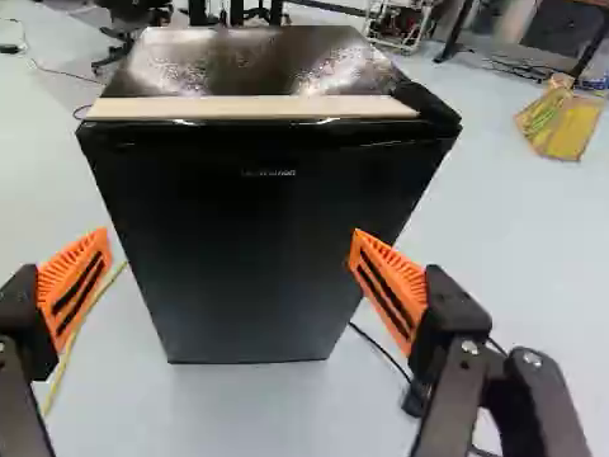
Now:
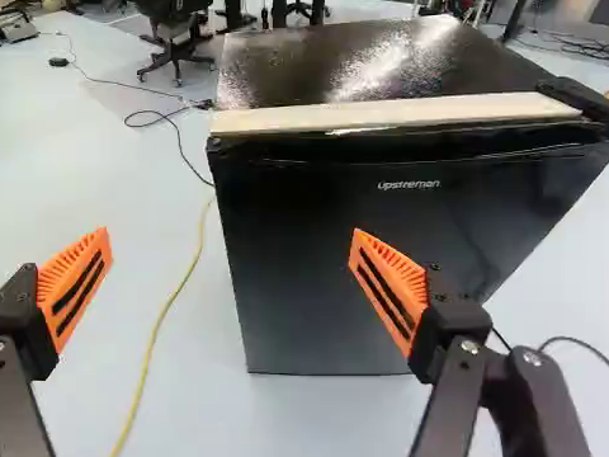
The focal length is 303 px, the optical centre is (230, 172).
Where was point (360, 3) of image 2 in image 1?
[316, 12]
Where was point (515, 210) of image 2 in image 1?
[372, 200]
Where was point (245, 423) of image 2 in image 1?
[160, 412]
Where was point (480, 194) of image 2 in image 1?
[337, 184]
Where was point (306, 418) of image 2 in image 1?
[220, 405]
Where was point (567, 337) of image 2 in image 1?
hidden
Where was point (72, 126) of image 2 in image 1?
[17, 116]
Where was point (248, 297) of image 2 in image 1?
[150, 284]
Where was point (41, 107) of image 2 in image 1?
out of view
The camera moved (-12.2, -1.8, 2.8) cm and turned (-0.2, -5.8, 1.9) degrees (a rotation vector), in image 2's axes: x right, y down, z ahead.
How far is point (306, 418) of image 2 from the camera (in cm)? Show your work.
Same point in image 1: (220, 405)
Lens distortion: small
Corrected for the turn = (220, 405) rotated by (0.2, 5.8, -1.9) degrees = (258, 404)
Shift in x = 258 − 306 = -48 px
Pixels from centre = 258 − 230 = 28 px
Depth = (focal length × move right − pixels from centre × move ahead) ÷ shift = (303 × (-12.2) − 28 × 2.8) ÷ (-48) = (-3696.6 − 78.4) ÷ (-48) = -3775 ÷ (-48) = 78.6 cm
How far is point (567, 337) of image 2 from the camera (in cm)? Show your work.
Same point in image 1: hidden, so can't triangulate
Depth ≈ 85.2 cm
